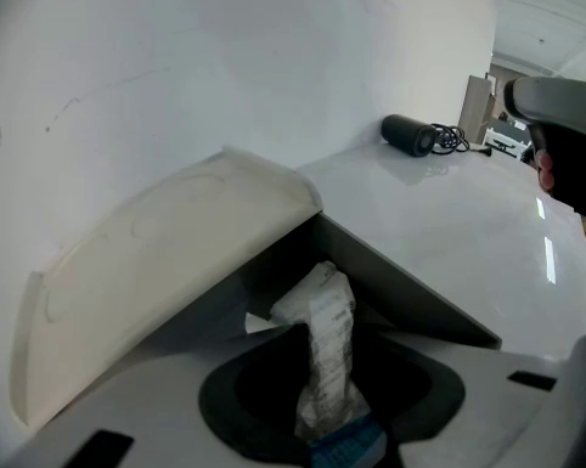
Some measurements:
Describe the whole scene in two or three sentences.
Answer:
A gripper with dark jaws is at a container with dark inner walls and a pale lid leaning up, with a crumpled whitish item between the jaws. The container is on a glossy white surface beside a pale wall with a thin crack-like mark. Further back are a dark cylinder and a coiled black cable, and part of another device juts in from the right edge.
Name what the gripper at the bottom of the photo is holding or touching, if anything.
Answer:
A crumpled whitish packet with a blue end
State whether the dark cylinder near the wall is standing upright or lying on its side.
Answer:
Lying on its side
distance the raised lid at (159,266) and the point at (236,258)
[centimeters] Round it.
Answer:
I'd say 5 cm.
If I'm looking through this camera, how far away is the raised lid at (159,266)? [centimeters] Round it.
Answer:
Depth: 10 cm.
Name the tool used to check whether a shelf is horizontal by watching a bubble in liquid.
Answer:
A spirit level
